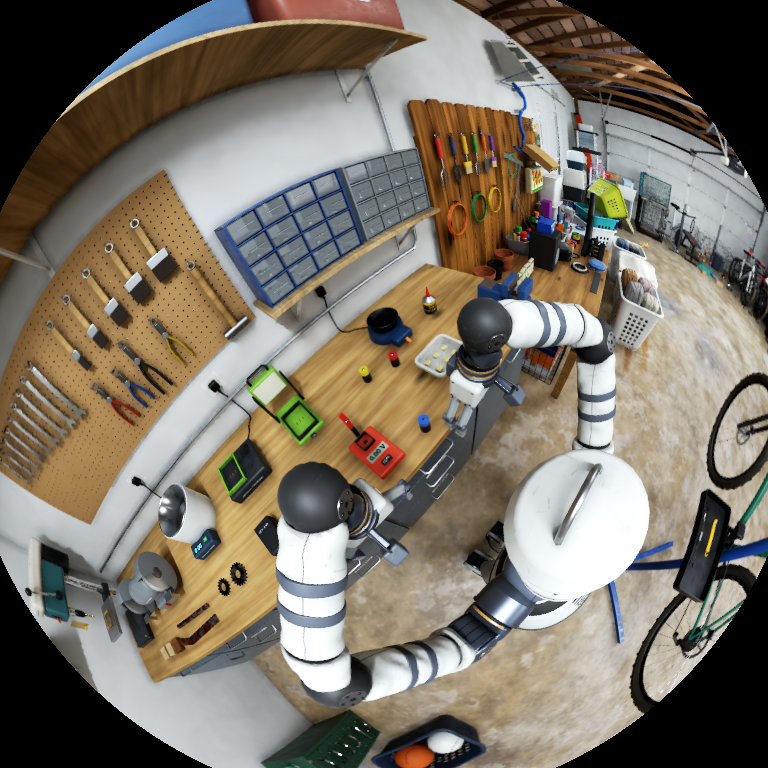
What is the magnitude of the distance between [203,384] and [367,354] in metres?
0.655

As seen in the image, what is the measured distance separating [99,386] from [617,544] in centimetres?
115.5

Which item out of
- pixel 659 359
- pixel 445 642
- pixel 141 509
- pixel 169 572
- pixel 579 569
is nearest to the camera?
pixel 579 569

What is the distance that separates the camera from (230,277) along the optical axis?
0.685 m

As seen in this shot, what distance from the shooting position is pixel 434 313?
1041mm

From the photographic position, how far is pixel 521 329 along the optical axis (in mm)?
267

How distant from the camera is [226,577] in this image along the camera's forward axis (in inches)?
22.53

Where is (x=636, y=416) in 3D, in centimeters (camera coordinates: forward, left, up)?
(123.6, -192.6, -24.8)

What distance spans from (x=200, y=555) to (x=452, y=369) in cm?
102.5

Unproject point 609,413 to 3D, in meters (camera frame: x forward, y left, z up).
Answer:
(0.342, -0.425, -0.056)

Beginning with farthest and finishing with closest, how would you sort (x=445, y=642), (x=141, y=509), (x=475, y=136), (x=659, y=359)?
1. (x=659, y=359)
2. (x=475, y=136)
3. (x=141, y=509)
4. (x=445, y=642)

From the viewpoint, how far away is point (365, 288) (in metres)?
1.131

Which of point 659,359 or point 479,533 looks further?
point 659,359

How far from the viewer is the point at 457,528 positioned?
1279 mm

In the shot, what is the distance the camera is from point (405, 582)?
115.3 centimetres

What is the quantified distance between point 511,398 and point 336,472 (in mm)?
264

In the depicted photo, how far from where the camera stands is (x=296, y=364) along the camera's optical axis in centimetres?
105.8

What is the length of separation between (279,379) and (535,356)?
166.1cm

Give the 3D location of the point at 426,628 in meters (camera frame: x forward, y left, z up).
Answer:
(0.943, -0.240, -1.381)

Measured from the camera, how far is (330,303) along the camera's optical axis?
3.400 feet

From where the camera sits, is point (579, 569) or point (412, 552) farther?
point (412, 552)

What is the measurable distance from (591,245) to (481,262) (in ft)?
3.894
